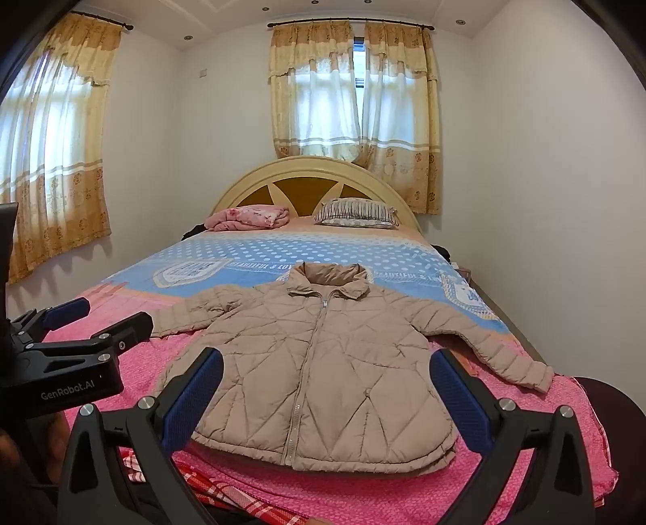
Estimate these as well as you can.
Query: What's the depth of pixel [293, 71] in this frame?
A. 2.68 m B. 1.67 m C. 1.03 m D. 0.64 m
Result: B
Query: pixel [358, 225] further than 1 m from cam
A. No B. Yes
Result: B
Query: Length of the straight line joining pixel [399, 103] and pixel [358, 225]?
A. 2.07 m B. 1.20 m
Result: B
